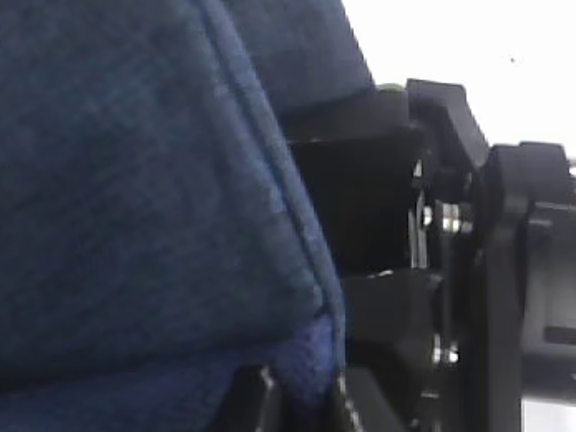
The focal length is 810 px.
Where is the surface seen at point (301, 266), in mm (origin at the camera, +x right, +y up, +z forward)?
(2, -7, 105)

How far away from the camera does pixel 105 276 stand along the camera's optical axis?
11.1 cm

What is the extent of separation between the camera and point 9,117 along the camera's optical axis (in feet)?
0.339

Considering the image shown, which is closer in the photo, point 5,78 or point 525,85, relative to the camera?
point 5,78

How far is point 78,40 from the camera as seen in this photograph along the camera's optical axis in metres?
0.099

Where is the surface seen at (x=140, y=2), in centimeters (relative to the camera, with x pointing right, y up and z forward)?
(-1.7, 2.5, 9.6)

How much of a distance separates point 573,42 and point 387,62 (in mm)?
210

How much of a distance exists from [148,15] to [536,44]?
489 millimetres

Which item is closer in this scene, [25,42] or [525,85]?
[25,42]

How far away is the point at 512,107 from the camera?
1.630 ft

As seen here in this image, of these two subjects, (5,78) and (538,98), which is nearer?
(5,78)

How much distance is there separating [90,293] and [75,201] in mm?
14

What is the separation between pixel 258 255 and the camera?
105 mm

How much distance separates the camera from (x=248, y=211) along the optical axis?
0.103m

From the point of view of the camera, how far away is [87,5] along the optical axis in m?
0.097

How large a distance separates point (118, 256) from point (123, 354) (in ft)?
0.051

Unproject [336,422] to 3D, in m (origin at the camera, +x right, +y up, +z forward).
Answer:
(0.006, -0.025, 0.100)

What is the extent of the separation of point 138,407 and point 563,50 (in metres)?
0.516

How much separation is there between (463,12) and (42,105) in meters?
0.427

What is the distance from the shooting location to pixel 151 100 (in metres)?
0.100

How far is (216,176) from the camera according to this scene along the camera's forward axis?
10.2 centimetres
